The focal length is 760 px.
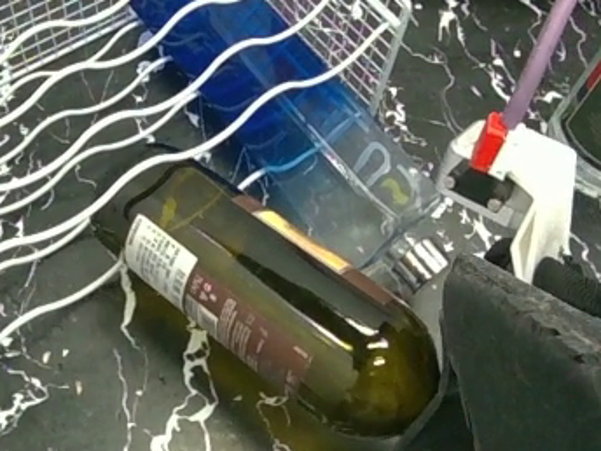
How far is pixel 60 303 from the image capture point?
0.480 meters

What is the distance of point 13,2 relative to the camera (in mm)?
580

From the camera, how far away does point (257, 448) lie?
0.463m

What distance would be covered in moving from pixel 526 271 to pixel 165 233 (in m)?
0.186

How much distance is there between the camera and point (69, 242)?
50.2 centimetres

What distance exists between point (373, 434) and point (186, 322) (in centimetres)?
15.3

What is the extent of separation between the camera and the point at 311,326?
1.255 feet

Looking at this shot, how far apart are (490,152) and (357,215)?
0.588 ft

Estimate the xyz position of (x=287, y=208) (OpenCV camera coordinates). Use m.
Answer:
(-0.010, -0.012, 0.524)

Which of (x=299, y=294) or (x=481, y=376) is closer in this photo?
(x=481, y=376)

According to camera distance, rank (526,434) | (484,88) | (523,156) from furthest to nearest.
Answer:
(484,88) → (523,156) → (526,434)

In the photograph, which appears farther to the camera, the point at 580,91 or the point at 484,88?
the point at 484,88

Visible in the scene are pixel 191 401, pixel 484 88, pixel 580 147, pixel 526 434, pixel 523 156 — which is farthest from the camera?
pixel 484 88

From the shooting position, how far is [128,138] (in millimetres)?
540

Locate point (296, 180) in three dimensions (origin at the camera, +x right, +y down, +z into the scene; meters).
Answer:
(-0.004, -0.030, 0.502)

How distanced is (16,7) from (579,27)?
1.556 feet

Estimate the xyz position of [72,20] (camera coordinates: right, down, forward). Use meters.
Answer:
(-0.185, -0.166, 0.589)

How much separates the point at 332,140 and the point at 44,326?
218 mm

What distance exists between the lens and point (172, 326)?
0.488 metres

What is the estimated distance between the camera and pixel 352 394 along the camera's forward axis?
37.8cm

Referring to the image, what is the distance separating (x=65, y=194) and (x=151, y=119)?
8.6cm

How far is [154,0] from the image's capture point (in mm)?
522
